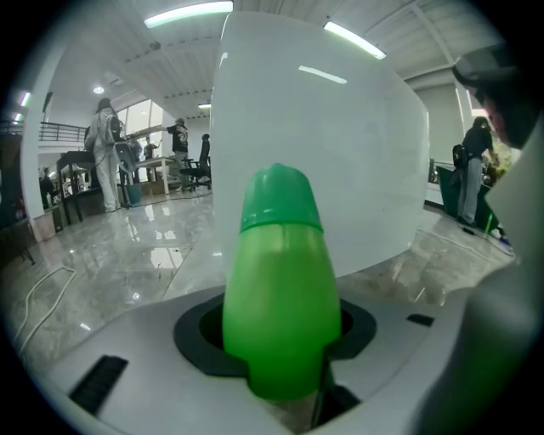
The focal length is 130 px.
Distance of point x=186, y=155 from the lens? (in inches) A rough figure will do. 93 in
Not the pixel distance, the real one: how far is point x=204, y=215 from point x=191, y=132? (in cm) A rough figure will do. 560 cm
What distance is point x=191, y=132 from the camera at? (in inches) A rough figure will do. 163 in
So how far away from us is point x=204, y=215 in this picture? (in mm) 806 mm
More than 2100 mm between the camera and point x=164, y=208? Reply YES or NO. NO
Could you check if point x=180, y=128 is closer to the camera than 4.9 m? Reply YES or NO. YES
